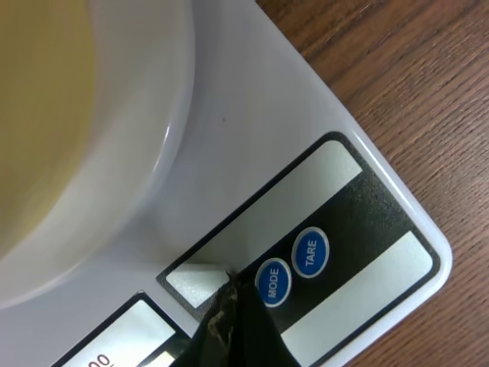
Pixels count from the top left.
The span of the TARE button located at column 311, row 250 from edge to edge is 11 mm.
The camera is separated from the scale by 98 mm.
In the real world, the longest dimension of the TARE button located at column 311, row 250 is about 15 mm.
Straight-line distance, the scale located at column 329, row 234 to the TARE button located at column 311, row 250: 7 mm.
